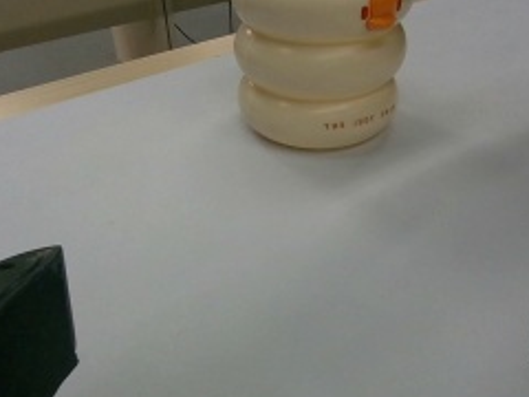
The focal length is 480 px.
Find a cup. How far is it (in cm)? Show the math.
Pixel: (318, 62)
Endpoints: (236, 56), (404, 56)
Span in the image = 404 - 236 = 168 px
Actual span ≈ 9.8 cm
Distance from the camera = focal length × actual span / span in the image = 480 × 9.8 / 168 = 28.0 cm
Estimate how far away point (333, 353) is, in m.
0.190
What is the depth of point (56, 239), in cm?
24.6
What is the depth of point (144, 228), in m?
0.251
